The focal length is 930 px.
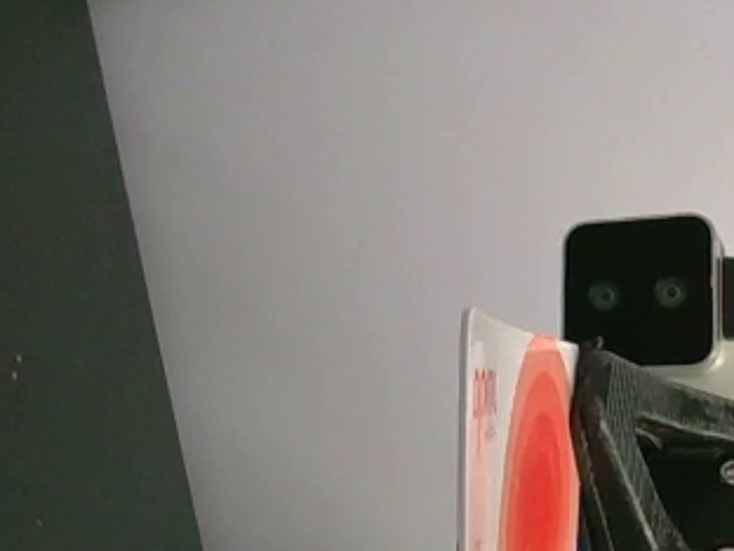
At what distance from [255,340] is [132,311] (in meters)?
0.125

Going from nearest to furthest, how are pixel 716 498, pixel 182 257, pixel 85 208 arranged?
pixel 716 498 → pixel 85 208 → pixel 182 257

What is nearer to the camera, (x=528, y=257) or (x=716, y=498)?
(x=716, y=498)

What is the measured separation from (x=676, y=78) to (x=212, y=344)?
0.465m

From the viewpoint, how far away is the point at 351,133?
0.845 meters

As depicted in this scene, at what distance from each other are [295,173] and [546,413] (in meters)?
0.721

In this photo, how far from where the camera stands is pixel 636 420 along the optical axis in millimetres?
156

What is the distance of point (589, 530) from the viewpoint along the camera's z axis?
0.540 ft

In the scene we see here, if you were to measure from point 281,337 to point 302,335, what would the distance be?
1.9 cm

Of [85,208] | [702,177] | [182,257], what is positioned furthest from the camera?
[182,257]

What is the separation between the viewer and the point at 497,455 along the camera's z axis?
0.367 ft

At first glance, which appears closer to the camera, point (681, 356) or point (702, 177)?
point (681, 356)

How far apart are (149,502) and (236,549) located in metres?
0.153

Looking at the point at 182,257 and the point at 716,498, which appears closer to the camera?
the point at 716,498

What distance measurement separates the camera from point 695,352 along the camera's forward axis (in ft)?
0.764

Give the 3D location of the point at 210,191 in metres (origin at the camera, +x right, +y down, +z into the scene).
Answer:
(-0.137, -0.072, 0.854)

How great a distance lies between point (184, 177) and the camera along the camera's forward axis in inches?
33.88

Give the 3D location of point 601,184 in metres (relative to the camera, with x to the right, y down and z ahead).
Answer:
(0.202, -0.078, 0.794)

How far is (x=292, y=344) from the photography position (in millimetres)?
808

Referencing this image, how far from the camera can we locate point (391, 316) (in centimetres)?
79.9

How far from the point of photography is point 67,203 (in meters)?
0.666

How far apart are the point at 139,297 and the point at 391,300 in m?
0.206

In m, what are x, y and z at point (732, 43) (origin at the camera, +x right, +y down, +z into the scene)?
(0.320, -0.202, 0.803)
